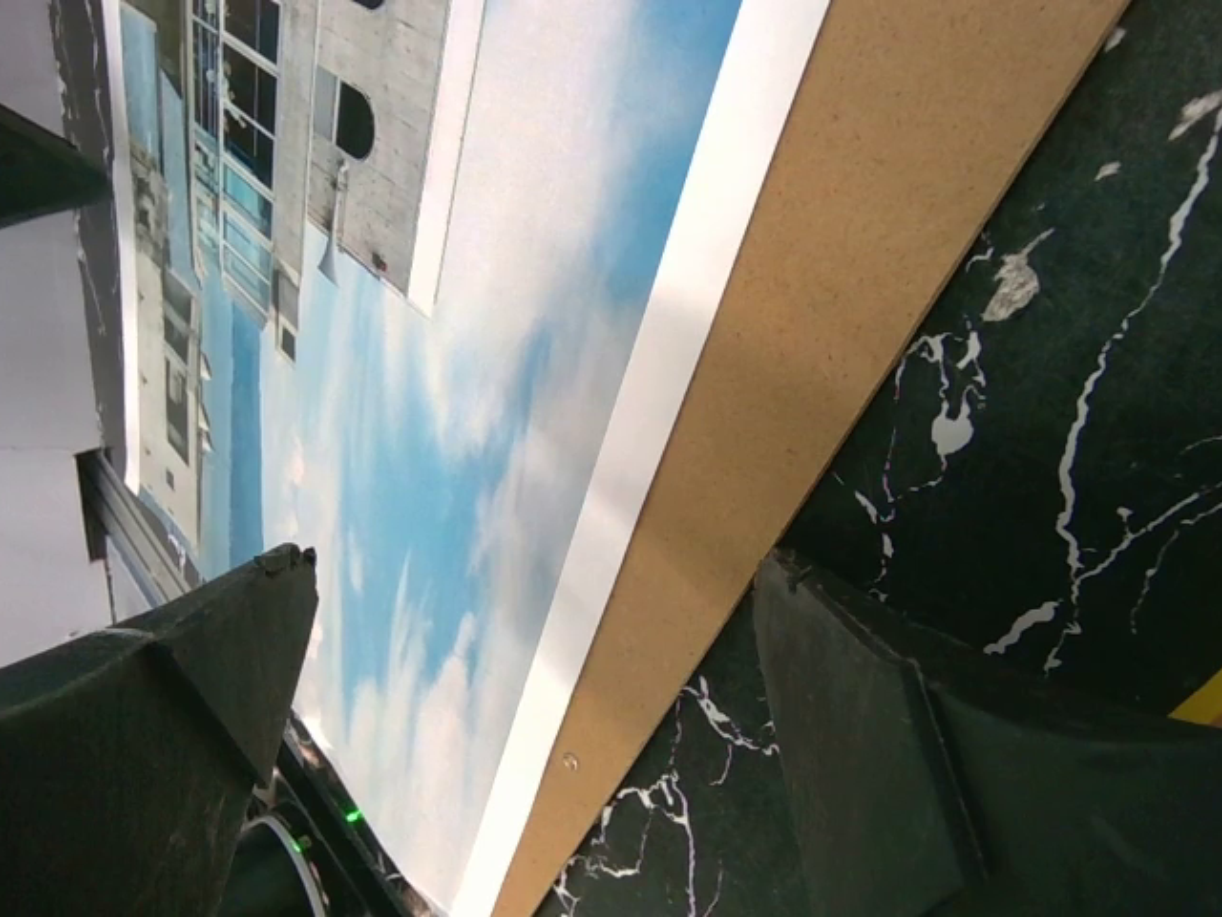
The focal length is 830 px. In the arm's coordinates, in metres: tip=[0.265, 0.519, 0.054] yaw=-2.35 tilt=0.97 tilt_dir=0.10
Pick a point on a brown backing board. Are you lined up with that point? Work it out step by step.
Brown backing board: at (831, 287)
Where the gripper would land, going straight down: (645, 521)
Error right in the picture ≈ 0.038 m
Error up in the picture ≈ 0.050 m
Picture right, in the arm's axes = (cos(yaw), sin(yaw)) = (cos(-2.35), sin(-2.35)) = (-0.703, -0.711)
Picture up, in the arm's axes = (-sin(yaw), cos(yaw)) = (0.711, -0.703)
Move = error right * picture right + error up * picture up = 0.038 * (-0.703, -0.711) + 0.050 * (0.711, -0.703) = (0.009, -0.062) m
Target = tip + move = (0.265, 0.519) + (0.009, -0.062) = (0.274, 0.457) m
Distance to move = sqrt(0.009^2 + (-0.062)^2) = 0.063 m
Lined up (within 0.02 m)? 0.063 >= 0.02, so no
